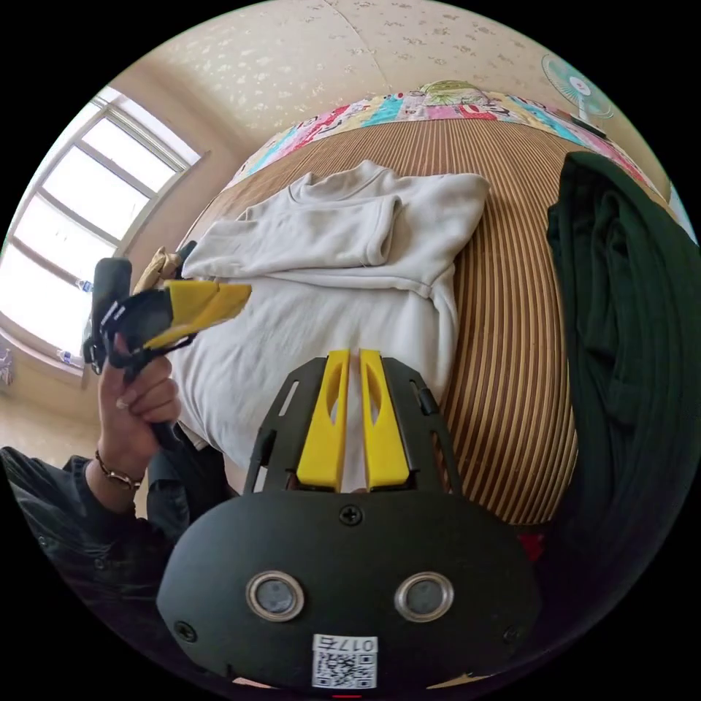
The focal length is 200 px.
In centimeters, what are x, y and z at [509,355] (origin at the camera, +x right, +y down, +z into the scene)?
(11.8, -0.2, 12.3)

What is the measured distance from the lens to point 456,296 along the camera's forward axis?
0.15 m

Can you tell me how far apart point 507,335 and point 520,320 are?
0.02 meters

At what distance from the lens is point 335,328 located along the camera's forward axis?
18.2 centimetres

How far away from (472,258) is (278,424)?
0.659ft

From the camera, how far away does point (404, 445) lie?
6.8 cm

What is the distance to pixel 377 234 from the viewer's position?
166 millimetres

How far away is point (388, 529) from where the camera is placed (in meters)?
0.04

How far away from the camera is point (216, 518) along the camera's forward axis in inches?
1.53

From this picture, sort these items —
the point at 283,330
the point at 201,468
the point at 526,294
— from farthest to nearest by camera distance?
the point at 201,468 > the point at 283,330 > the point at 526,294

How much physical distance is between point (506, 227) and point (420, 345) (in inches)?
6.62

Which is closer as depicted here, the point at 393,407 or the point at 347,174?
the point at 393,407

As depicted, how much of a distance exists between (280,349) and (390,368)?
0.438 ft

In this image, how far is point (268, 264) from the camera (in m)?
0.22

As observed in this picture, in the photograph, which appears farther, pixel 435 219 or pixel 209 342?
pixel 209 342

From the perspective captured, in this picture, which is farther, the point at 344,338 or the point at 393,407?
the point at 344,338

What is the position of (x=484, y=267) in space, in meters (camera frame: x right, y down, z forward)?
(0.121, -0.081, 0.148)

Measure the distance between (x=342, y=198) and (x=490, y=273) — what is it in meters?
0.22

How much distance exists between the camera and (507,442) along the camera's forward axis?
0.11m

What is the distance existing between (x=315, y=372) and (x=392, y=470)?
0.06 metres

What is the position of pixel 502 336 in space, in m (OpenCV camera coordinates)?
(0.116, -0.016, 0.129)

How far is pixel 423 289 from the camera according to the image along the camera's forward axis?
0.484 feet

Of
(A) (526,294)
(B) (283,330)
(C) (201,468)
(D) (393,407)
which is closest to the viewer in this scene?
(D) (393,407)
